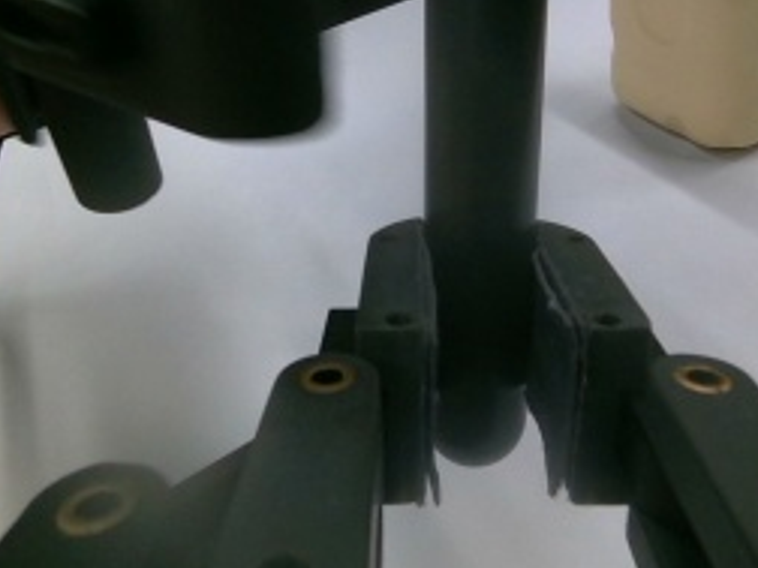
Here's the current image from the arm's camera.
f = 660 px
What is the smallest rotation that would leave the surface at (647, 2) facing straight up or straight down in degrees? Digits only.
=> 90
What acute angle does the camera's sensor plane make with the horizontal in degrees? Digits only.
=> 47
